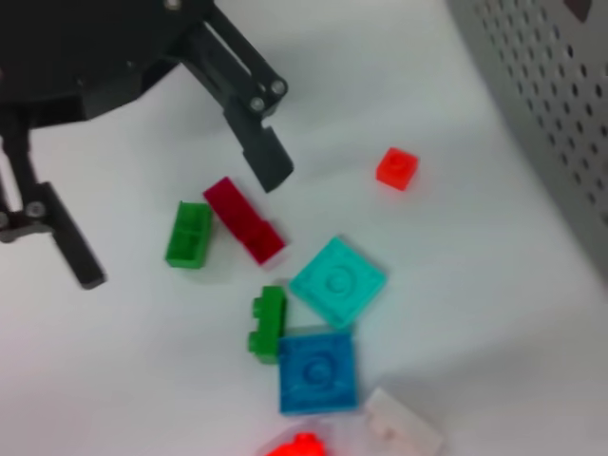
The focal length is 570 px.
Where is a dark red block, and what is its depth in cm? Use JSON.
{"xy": [244, 218], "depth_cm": 28.4}
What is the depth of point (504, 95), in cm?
27.9
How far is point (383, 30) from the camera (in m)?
0.34
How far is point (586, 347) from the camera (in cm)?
24.5
